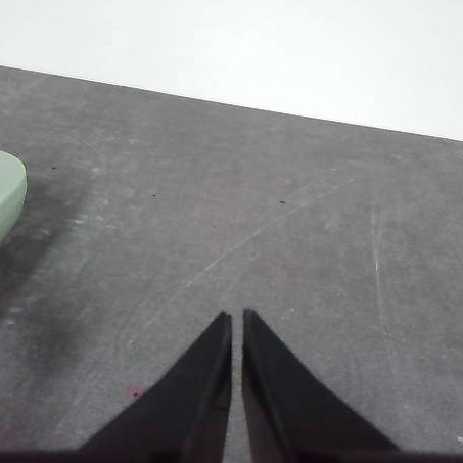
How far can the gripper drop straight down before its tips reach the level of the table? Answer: 12.9 cm
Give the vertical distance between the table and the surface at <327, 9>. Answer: 15.4 cm
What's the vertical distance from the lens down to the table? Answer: 21.7 cm
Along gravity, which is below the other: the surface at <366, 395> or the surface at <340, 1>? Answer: The surface at <366, 395>
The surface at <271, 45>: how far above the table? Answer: 9.6 cm
